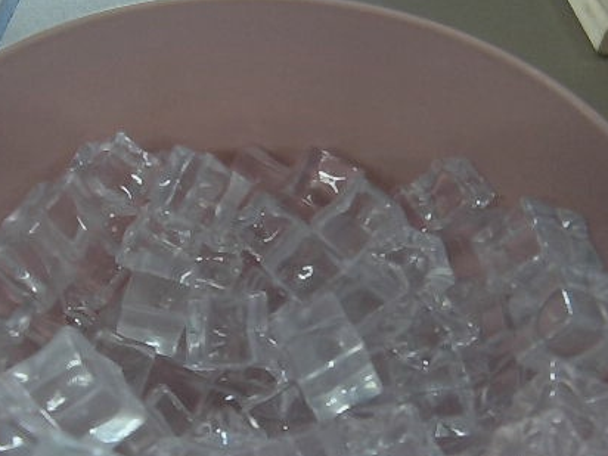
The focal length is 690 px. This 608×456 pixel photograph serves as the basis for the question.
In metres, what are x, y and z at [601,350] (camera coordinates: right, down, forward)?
(0.071, 0.030, 0.170)

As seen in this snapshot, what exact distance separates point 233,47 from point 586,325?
5.60 inches

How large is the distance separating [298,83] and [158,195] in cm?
6.4

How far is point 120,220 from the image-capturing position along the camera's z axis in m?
0.221

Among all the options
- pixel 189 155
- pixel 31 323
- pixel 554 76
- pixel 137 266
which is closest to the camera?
pixel 31 323

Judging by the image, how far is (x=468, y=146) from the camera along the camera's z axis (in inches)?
9.13

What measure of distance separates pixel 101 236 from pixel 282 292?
0.060 meters

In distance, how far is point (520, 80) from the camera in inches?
8.44

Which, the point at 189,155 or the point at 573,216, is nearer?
the point at 573,216

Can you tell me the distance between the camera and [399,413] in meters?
0.167

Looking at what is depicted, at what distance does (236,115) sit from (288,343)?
94 mm

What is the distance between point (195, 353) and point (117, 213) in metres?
0.053

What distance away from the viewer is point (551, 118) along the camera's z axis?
209 mm

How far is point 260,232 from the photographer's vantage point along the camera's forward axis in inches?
8.88

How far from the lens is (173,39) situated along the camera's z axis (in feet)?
0.761

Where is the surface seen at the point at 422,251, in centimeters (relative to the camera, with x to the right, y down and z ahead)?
(3.6, 0.7, 21.6)

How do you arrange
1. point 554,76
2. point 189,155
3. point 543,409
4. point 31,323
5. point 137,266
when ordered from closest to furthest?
1. point 543,409
2. point 31,323
3. point 137,266
4. point 189,155
5. point 554,76

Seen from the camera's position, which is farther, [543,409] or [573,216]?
[573,216]

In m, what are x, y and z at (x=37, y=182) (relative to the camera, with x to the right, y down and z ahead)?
(-0.087, -0.015, 0.220)

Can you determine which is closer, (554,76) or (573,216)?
(573,216)

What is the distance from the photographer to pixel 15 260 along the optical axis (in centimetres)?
18.6

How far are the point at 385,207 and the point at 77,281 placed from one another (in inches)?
3.96

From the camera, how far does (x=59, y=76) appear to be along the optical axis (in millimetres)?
217
